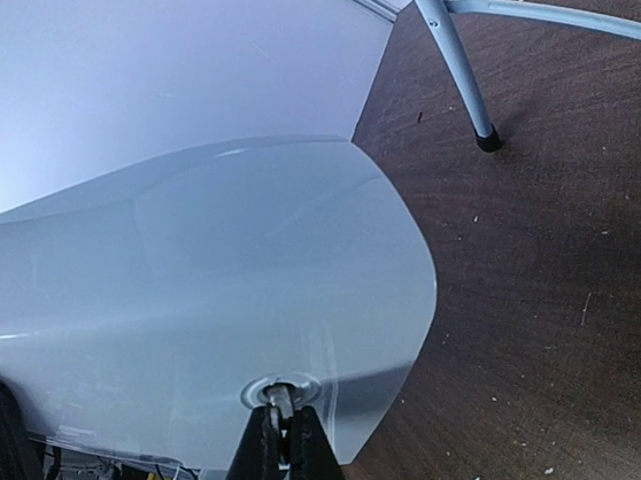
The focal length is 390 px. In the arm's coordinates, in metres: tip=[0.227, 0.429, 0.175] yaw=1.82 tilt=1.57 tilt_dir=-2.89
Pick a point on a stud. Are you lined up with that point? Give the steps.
Stud: at (278, 391)
Spot straight below the gripper: (285, 421)
Offset right in the picture: about 0.013 m
Offset up in the picture: about -0.001 m
Picture right, in the arm's axes = (cos(yaw), sin(yaw)) = (cos(1.82), sin(1.82)) = (-0.247, 0.969)
Picture up, in the arm's axes = (-sin(yaw), cos(yaw)) = (-0.969, -0.247)
Move = offset right * picture right + offset up * picture up = 0.013 * (-0.247, 0.969) + (-0.001) * (-0.969, -0.247) = (-0.002, 0.013) m
Target = tip + move = (0.227, 0.429) + (-0.002, 0.013) = (0.225, 0.442) m
Distance to move = sqrt((-0.002)^2 + 0.013^2) = 0.013 m
Lined up (within 0.02 m)? 0.013 < 0.02, so yes
